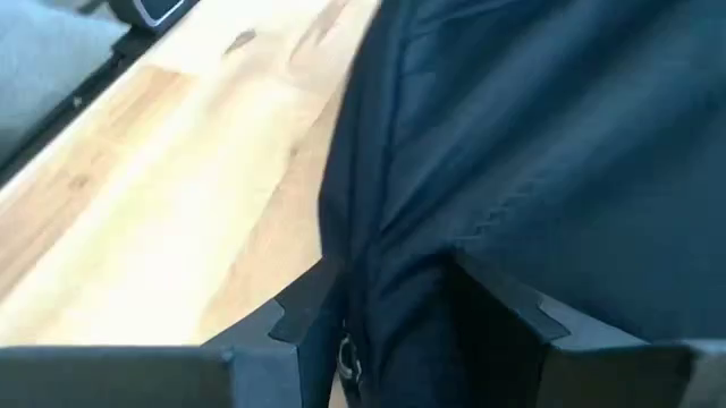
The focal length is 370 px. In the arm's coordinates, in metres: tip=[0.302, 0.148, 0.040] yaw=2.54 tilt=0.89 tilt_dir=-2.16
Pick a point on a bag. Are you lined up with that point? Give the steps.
Bag: at (396, 306)
Where the gripper would land if it went straight down: (397, 270)
Error right in the image ≈ -0.001 m
Error up in the image ≈ -0.011 m
Image right, in the arm's axes = (cos(yaw), sin(yaw)) = (cos(2.54), sin(2.54)) = (-0.824, 0.566)
Image up, in the arm's axes = (-sin(yaw), cos(yaw)) = (-0.566, -0.824)
Move = error right × image right + error up × image up = -0.001 × (-0.824, 0.566) + (-0.011) × (-0.566, -0.824) = (0.007, 0.008) m
Goal = tip + move = (0.302, 0.148) + (0.007, 0.008) = (0.309, 0.156) m
Length of the move = √(0.007² + 0.008²) = 0.011 m
Lined up (within 0.02 m)? 0.011 < 0.02, so yes
